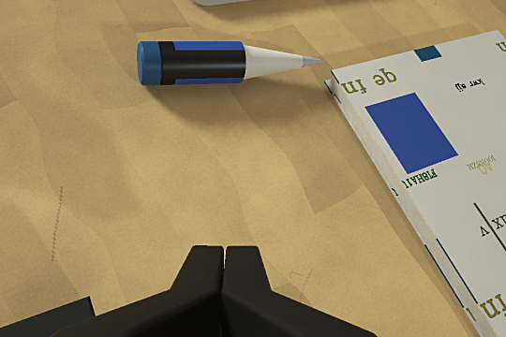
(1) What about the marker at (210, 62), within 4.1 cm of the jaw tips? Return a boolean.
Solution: false
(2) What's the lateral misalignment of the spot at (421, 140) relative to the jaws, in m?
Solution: My estimate is 0.088 m right.
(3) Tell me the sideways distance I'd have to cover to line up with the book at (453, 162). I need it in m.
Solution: Best guess: 0.102 m right.
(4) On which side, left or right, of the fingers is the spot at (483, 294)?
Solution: Right.
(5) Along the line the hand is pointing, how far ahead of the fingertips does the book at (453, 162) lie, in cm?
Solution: The book at (453, 162): 8.7 cm.
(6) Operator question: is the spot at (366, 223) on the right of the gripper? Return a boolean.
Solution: true
